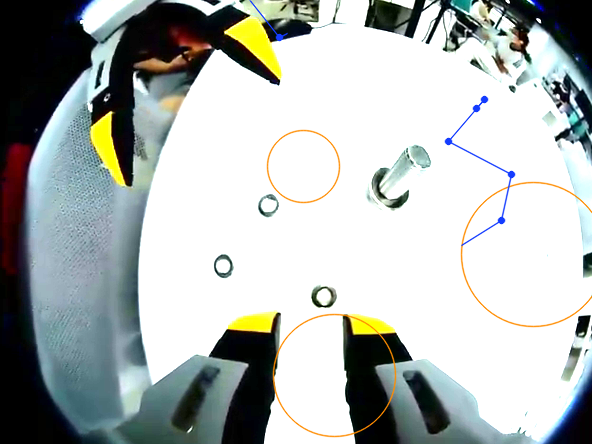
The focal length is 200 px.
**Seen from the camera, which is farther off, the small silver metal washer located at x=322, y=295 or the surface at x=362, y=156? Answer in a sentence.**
The surface at x=362, y=156 sits farther back.

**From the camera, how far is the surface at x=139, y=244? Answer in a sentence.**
The surface at x=139, y=244 sits about 17.5 centimetres away.

